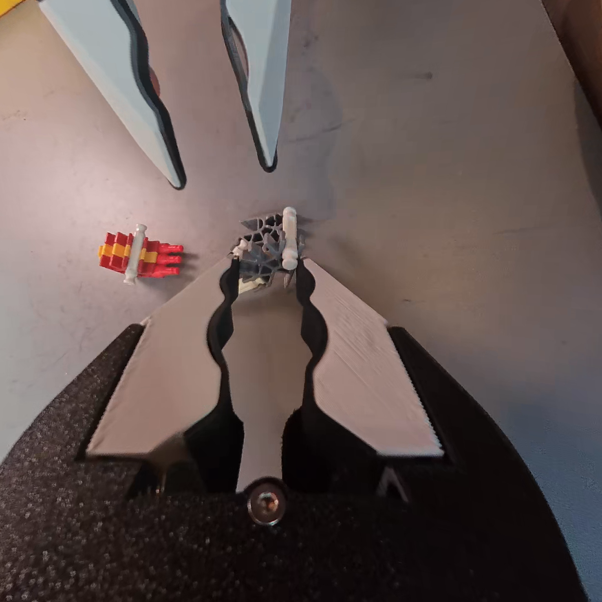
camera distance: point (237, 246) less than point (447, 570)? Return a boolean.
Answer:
false
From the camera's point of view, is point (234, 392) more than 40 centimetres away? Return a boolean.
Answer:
false
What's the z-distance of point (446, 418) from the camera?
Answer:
7.4 centimetres
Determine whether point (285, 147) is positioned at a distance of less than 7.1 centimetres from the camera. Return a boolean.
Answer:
false
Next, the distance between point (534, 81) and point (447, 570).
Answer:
17.6 centimetres
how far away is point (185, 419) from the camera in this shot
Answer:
6.8 centimetres
